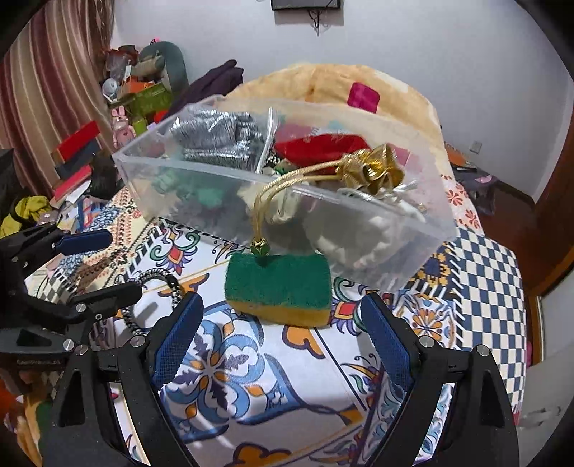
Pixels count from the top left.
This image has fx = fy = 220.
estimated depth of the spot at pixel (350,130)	22.0 centimetres
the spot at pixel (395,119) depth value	48.0 centimetres
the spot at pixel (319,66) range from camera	52.2 centimetres
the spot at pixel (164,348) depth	6.7 centimetres
